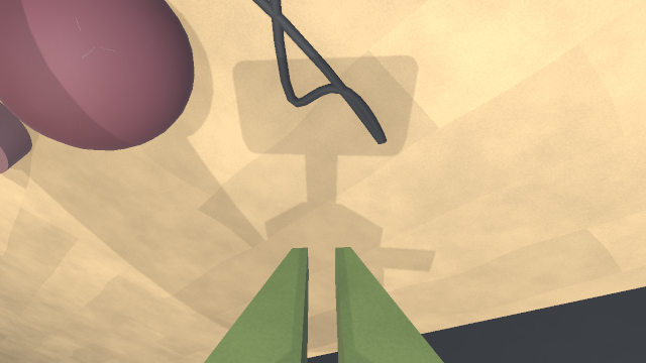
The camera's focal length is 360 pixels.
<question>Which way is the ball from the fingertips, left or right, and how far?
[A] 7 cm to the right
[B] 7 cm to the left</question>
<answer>B</answer>
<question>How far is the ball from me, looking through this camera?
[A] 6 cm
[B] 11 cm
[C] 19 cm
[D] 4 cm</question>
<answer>B</answer>
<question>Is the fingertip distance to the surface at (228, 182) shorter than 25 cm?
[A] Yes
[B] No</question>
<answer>A</answer>
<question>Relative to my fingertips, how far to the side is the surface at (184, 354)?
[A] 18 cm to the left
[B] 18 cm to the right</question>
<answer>A</answer>
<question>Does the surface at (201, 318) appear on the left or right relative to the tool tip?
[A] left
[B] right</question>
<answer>A</answer>
